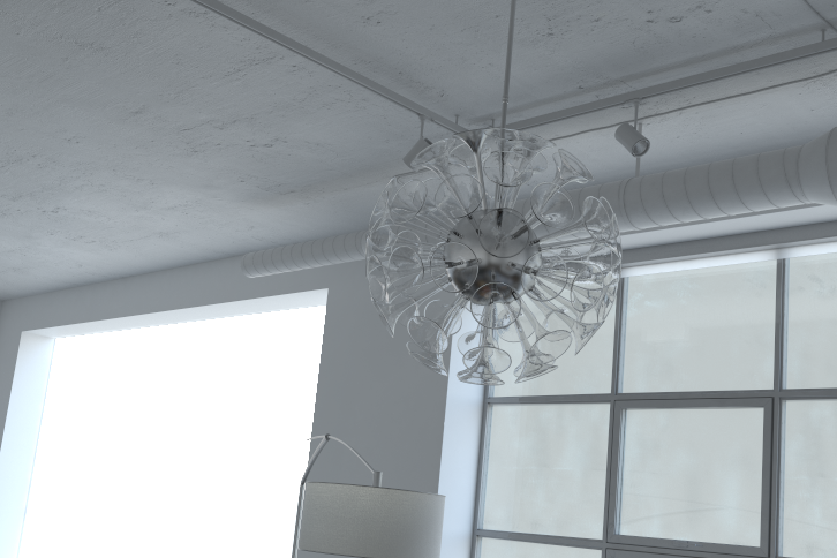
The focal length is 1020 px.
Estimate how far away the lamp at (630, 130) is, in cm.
411.7
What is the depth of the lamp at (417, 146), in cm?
450.4
